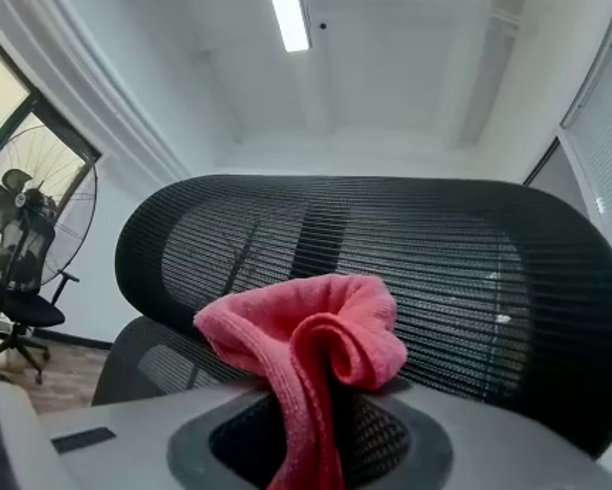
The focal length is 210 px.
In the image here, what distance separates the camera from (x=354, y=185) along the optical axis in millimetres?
170

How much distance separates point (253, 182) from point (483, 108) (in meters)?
2.74

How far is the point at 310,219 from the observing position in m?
0.17

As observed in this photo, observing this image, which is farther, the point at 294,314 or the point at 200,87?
the point at 200,87

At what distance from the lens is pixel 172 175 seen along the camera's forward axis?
6.769ft

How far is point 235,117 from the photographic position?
8.875 ft

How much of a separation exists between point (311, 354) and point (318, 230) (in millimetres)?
100

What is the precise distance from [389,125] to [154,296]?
111.84 inches

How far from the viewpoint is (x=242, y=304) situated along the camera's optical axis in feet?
0.32

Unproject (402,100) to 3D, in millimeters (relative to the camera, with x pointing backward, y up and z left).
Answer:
(-1986, 1596, -1017)

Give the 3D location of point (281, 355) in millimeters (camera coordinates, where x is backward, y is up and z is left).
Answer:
(-80, -45, 10)

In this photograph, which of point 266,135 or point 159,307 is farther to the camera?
point 266,135

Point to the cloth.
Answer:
[310,361]

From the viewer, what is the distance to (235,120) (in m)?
2.72

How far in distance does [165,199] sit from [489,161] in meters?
2.50

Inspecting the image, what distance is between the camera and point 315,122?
236.6 cm

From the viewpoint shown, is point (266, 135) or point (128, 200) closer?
point (128, 200)

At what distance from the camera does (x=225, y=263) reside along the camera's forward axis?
6.66 inches
